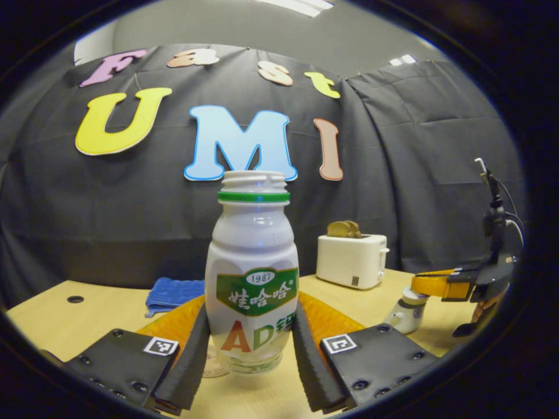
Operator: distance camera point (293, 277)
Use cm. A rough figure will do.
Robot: 8cm
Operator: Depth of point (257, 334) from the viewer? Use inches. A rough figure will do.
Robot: 3in
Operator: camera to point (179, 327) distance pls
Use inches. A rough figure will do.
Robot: 3in
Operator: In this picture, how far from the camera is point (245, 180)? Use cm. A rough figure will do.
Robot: 8cm
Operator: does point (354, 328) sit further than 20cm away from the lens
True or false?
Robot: False
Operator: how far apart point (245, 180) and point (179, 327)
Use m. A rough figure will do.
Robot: 0.09m
